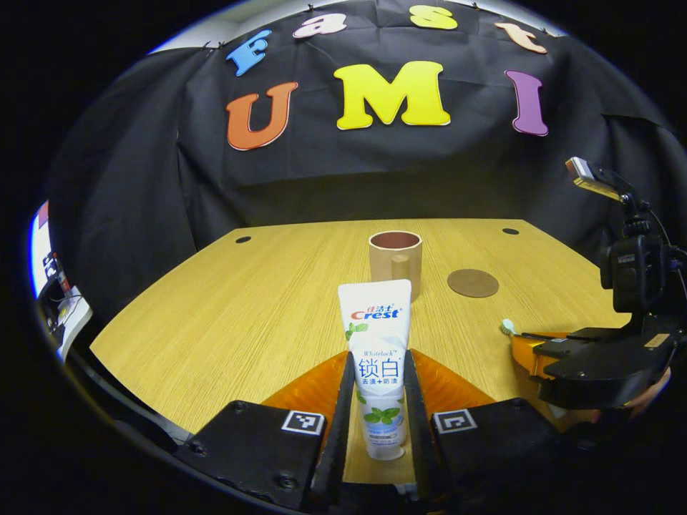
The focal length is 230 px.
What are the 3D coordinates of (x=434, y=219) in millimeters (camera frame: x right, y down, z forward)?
(286, -139, 681)

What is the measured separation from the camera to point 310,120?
0.602 m

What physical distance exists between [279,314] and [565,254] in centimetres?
67.9

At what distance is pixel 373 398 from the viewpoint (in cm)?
11.9

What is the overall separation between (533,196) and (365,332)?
2.608ft

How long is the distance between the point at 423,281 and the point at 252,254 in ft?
1.387

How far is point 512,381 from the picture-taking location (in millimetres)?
162

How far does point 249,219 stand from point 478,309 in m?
0.791

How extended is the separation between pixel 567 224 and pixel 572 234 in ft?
0.176

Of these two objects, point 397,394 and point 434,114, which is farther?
point 434,114

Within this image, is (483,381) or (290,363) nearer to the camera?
(483,381)

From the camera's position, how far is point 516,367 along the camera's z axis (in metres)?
0.177

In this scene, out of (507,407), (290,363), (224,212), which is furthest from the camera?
(224,212)

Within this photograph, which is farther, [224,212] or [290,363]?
[224,212]

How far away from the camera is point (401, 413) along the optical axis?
0.116m

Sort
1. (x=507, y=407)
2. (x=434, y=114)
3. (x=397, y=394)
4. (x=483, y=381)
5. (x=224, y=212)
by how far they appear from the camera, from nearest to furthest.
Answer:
1. (x=507, y=407)
2. (x=397, y=394)
3. (x=483, y=381)
4. (x=434, y=114)
5. (x=224, y=212)

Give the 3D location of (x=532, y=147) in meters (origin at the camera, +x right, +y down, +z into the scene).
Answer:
(0.580, -0.418, 0.463)

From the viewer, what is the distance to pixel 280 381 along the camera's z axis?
217mm

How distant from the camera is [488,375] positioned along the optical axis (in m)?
0.181

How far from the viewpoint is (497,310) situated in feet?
0.894

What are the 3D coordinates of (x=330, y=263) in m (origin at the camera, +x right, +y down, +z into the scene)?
(-0.026, 0.014, 0.474)

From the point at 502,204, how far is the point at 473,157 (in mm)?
211

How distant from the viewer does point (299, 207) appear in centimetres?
74.6
